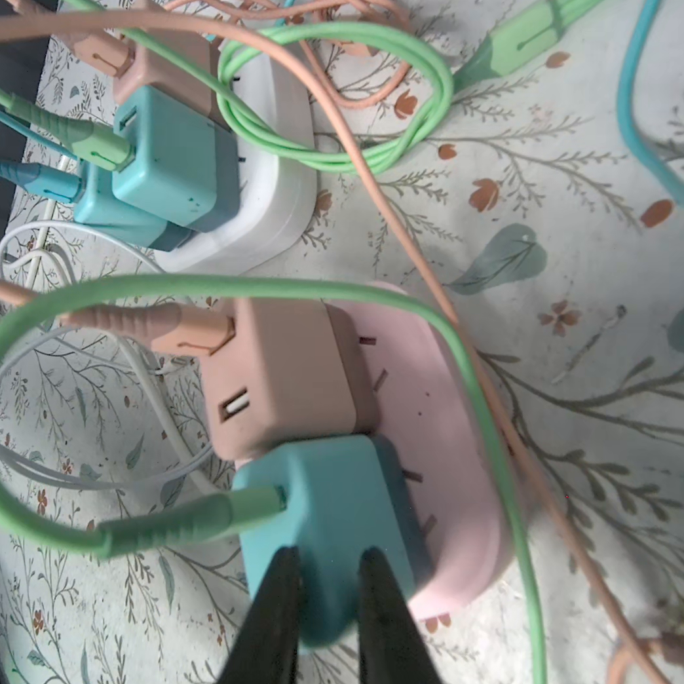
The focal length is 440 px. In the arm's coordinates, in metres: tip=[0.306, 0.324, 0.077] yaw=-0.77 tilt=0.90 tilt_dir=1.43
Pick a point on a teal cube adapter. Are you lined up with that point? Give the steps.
Teal cube adapter: at (332, 509)
Where the gripper would land if lowered straight down: (328, 572)
Error right in the picture: about 0.000 m
Error up in the picture: about 0.011 m
Picture right, in the arm's axes = (cos(yaw), sin(yaw)) = (cos(-0.77), sin(-0.77)) = (0.718, -0.696)
Picture up, in the arm's axes = (-sin(yaw), cos(yaw)) = (0.696, 0.718)
Move = error right * picture right + error up * picture up = 0.000 * (0.718, -0.696) + 0.011 * (0.696, 0.718) = (0.008, 0.008) m
Target = tip + move = (0.306, 0.324) + (0.008, 0.008) = (0.314, 0.332) m
Length of the move = sqrt(0.008^2 + 0.008^2) = 0.011 m
Lined up (within 0.02 m)? 0.011 < 0.02, so yes
